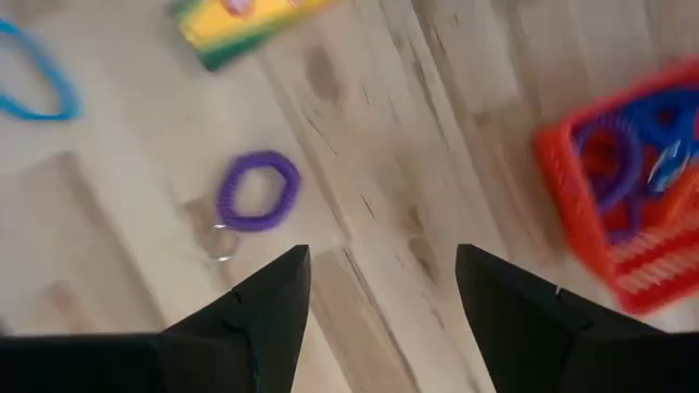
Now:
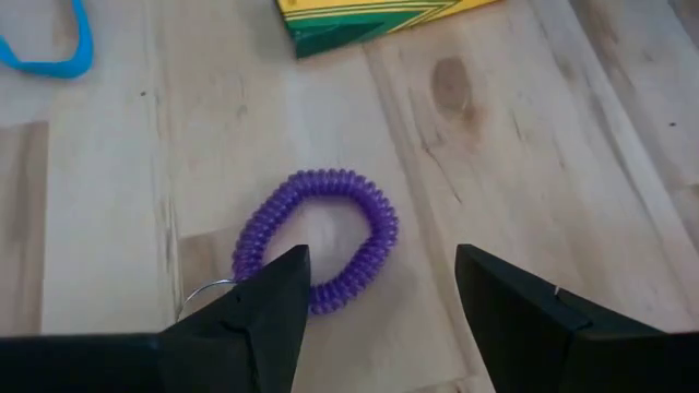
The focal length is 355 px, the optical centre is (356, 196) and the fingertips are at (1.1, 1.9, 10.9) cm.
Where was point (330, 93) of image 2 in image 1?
[240, 94]
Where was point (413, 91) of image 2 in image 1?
[294, 81]
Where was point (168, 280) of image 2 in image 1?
[185, 226]
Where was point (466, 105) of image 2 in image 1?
[332, 84]
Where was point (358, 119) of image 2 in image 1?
[263, 110]
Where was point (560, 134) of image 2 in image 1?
[393, 93]
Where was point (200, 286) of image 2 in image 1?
[203, 227]
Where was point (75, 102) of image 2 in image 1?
[80, 133]
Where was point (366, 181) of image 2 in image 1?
[279, 156]
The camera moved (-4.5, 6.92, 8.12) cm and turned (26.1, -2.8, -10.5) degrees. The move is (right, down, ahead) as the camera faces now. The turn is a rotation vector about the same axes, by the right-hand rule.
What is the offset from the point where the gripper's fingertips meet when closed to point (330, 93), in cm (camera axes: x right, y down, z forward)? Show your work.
In image 1: (240, 94)
Lens distortion: small
With the camera's turn undone = (240, 94) rotated by (-26.1, 2.8, 10.5) degrees = (268, 241)
Parallax in y = 241 - 93 = 148 px
Pixels from centre = 241 - 196 = 45 px
Depth = (focal length * move down - pixels from centre * move ahead) / parallax = (355 * 6.92 - 45 * 8.12) / 148 = (2456.6 - 365.4) / 148 = 2091.2 / 148 = 14.1 cm
Right of the camera = (x - centre x) * depth / focal length = (330 - 356) * 14.1 / 355 = -1.0 cm
Down from the camera = (y - centre y) * depth / focal length = (93 - 196) * 14.1 / 355 = -4.1 cm
From the fingertips = (right, down, depth) - fingertips = (-1.0, -4.1, 14.1) - (1.1, 1.9, 10.9) = (-2.1, -6.0, 3.2) cm
Between the fingers? no
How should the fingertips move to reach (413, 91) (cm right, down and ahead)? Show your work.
In image 1: (294, 81)
Lens distortion: small
With the camera's turn undone = (294, 81) rotated by (-26.1, 2.8, 10.5) degrees = (321, 239)
Parallax in y = 239 - 91 = 148 px
Pixels from centre = 239 - 196 = 43 px
Depth = (focal length * move down - pixels from centre * move ahead) / parallax = (355 * 6.92 - 43 * 8.12) / 148 = (2456.6 - 349.16) / 148 = 2107.44 / 148 = 14.2 cm
Right of the camera = (x - centre x) * depth / focal length = (413 - 356) * 14.2 / 355 = 2.3 cm
Down from the camera = (y - centre y) * depth / focal length = (91 - 196) * 14.2 / 355 = -4.2 cm
From the fingertips = (right, down, depth) - fingertips = (2.3, -4.2, 14.2) - (1.1, 1.9, 10.9) = (1.2, -6.1, 3.3) cm
Between the fingers? no
